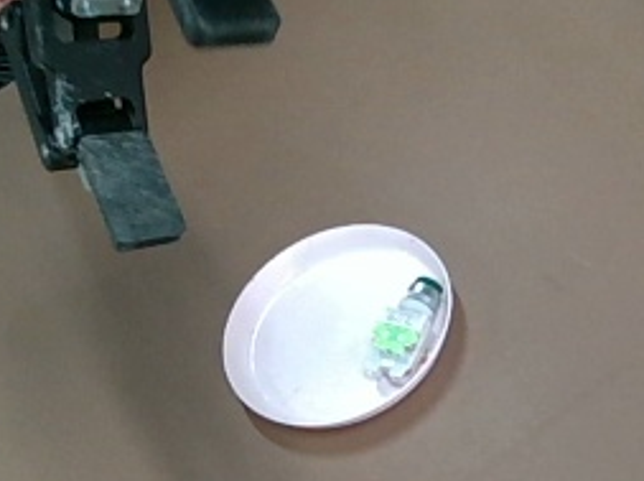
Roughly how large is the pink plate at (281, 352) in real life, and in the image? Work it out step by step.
Real size ~ 18.0 cm
Edge pixels: (231, 381), (447, 273)
Apparent size = sqrt((447 - 231)**2 + (381 - 273)**2) = 241 px
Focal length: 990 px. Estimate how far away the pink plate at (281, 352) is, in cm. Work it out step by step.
Depth = focal length * real size / apparent size = 990 * 18.0 / 241 = 73.9 cm
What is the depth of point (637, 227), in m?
0.735
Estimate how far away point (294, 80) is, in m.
0.956
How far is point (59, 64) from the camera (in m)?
0.366
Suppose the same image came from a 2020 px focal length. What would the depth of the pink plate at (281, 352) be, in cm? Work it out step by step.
Depth = focal length * real size / apparent size = 2020 * 18.0 / 241 = 150.9 cm
